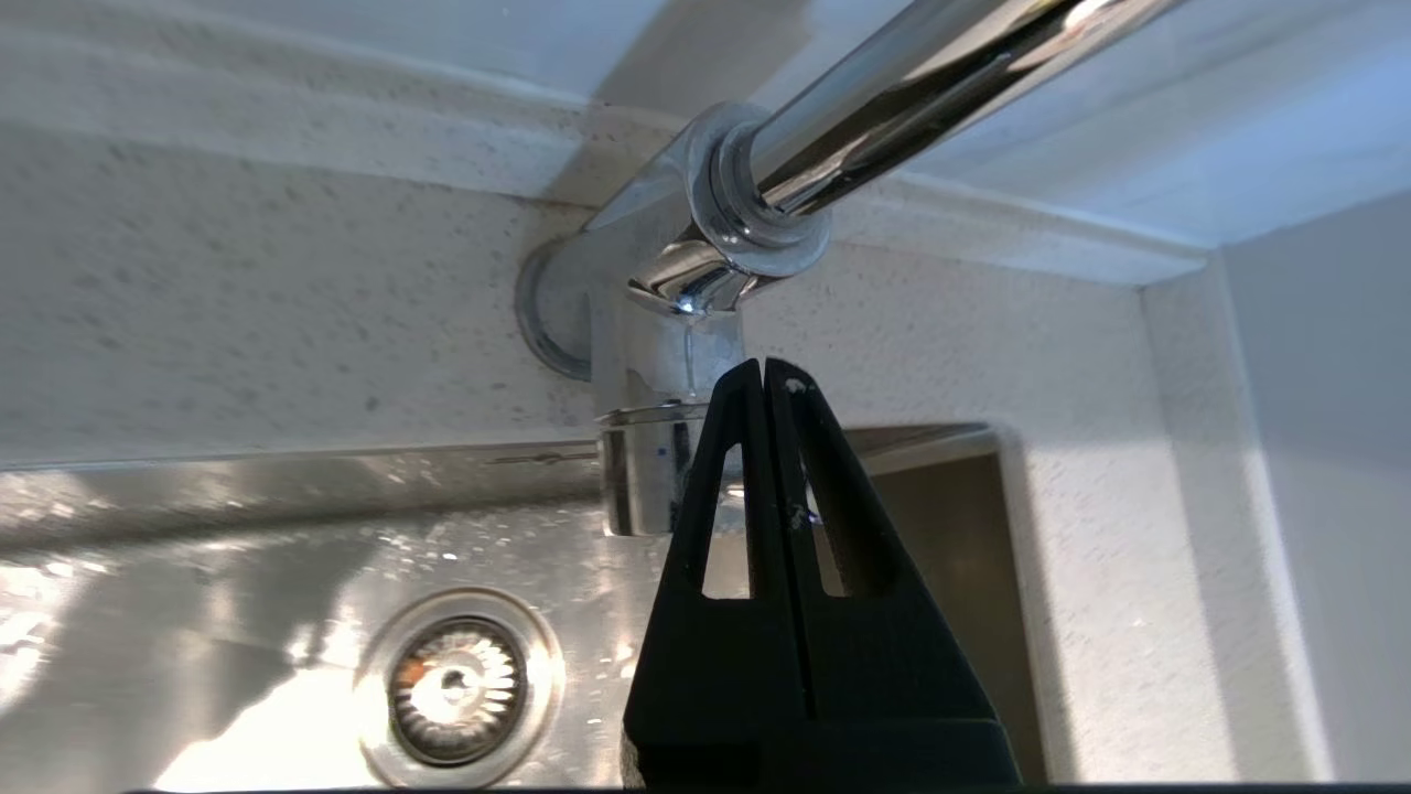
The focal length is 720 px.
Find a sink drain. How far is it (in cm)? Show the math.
Location: (463, 668)
Opposite edges: (356, 688), (560, 688)
Apparent span = 560 - 356 = 204 px
Actual span ≈ 11.6 cm
Depth = focal length × actual span / apparent span = 720 × 11.6 / 204 = 40.9 cm
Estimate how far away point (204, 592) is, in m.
0.378
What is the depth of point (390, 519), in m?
0.415
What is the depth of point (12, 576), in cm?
34.2
